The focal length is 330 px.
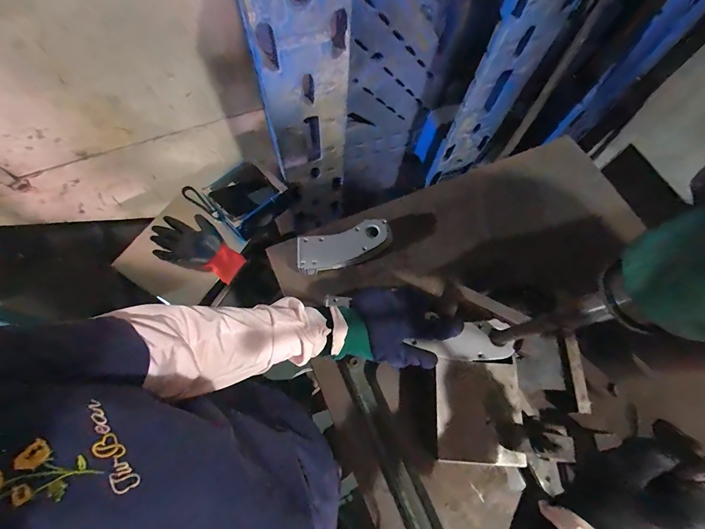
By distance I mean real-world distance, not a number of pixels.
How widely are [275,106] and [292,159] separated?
0.13 meters

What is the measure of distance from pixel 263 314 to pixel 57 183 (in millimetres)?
663

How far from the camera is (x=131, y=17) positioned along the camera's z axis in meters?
0.48

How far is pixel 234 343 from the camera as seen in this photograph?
35.4 centimetres

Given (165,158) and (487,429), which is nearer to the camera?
(487,429)

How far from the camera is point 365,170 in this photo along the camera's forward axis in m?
1.00

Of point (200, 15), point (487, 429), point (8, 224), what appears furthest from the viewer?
point (8, 224)

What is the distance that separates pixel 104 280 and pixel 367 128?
717 mm

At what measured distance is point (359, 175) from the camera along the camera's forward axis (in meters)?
1.01

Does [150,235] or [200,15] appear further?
[150,235]

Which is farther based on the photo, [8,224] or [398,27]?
[8,224]

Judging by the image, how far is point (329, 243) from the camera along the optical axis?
61.7cm

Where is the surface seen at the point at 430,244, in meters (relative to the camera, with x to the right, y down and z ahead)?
(0.158, -0.041, 0.665)

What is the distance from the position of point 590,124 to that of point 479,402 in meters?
0.94

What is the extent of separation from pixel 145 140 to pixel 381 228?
1.797ft

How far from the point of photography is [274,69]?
502 millimetres

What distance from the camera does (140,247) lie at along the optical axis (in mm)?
740

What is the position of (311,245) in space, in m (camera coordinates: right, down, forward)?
(-0.077, -0.035, 0.615)

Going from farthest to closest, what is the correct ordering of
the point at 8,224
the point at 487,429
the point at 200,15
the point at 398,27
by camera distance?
the point at 8,224
the point at 398,27
the point at 200,15
the point at 487,429

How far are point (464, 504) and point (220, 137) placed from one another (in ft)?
2.81

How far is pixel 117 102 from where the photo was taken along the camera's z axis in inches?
24.62

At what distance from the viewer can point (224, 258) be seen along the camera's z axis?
2.411ft

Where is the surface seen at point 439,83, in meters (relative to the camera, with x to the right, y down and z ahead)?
(0.212, -0.441, 0.798)
